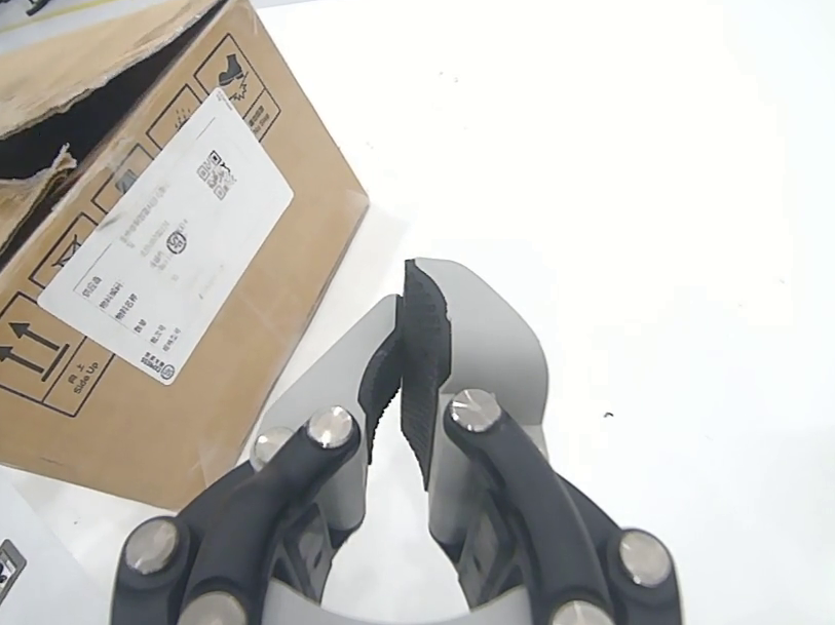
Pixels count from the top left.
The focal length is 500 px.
If a hook dragged the socket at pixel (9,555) horizontally until it reached the nearer side edge of the picture, would it move left or right?

Left

With x growing to the right, is centre_x minus the socket's x greater than zero?

Yes

